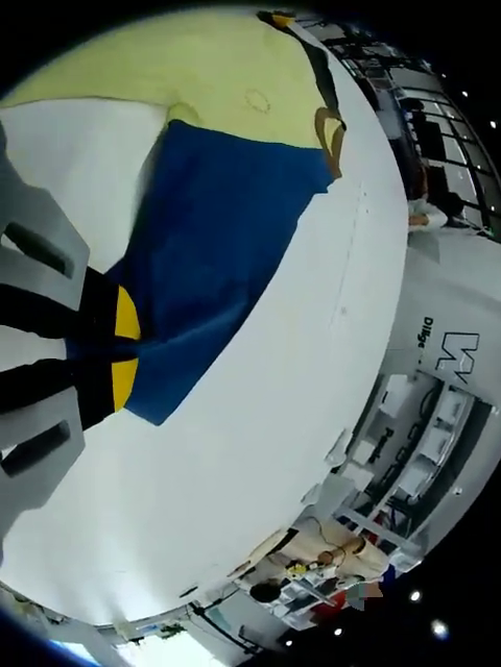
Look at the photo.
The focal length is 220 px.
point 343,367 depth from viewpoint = 40 cm
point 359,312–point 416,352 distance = 108 cm
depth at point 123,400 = 9 cm
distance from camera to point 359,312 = 37 cm
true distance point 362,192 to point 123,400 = 44 cm
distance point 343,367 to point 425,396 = 221 cm
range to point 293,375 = 27 cm
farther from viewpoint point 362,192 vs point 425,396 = point 425,396
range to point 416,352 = 102 cm
